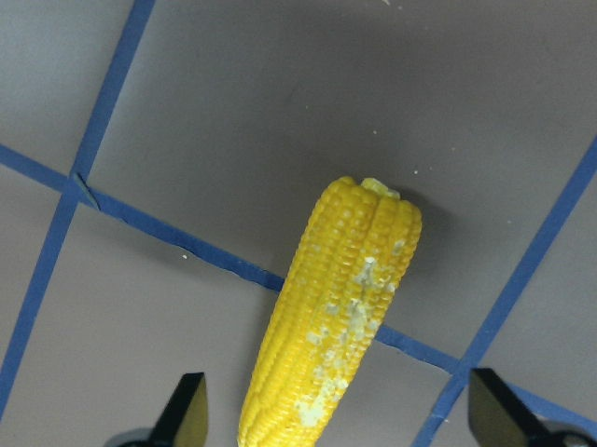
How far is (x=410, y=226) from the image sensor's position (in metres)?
0.196

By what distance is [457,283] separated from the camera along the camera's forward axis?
0.787ft

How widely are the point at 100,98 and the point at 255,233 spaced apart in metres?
0.104

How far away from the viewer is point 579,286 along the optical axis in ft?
0.785

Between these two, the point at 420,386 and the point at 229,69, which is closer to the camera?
the point at 229,69

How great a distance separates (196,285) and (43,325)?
94 millimetres

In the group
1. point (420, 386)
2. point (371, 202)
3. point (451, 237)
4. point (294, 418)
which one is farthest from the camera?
point (420, 386)

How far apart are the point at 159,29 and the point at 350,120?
0.340 ft

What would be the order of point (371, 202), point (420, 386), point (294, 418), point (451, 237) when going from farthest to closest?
point (420, 386)
point (451, 237)
point (294, 418)
point (371, 202)

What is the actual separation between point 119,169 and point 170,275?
6.3 cm

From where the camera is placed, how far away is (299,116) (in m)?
0.221

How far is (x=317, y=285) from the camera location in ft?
0.651

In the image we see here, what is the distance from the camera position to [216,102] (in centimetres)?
22.0

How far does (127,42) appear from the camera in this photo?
21.3 cm

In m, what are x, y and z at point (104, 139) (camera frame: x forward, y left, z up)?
(0.226, 0.104, 0.044)

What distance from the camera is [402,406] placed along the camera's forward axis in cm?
25.8

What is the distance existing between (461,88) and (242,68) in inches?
4.31

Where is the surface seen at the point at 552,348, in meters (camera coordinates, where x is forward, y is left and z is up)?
(0.248, -0.140, -0.072)

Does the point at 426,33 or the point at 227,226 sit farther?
the point at 227,226

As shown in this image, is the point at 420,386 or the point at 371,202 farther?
the point at 420,386

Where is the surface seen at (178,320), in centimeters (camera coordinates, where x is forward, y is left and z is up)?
(24.9, 7.3, -5.6)

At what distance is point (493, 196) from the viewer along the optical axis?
0.750 feet
